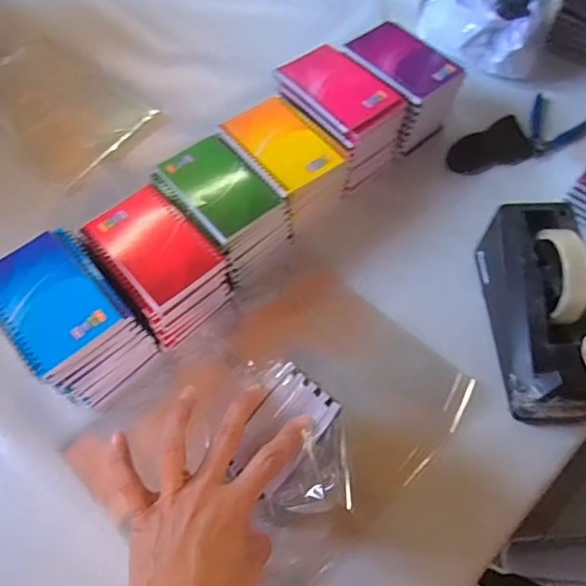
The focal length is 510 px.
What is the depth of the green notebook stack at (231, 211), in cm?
57.2
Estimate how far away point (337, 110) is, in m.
0.59
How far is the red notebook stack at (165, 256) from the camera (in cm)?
53.8
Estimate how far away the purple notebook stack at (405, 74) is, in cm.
66.1
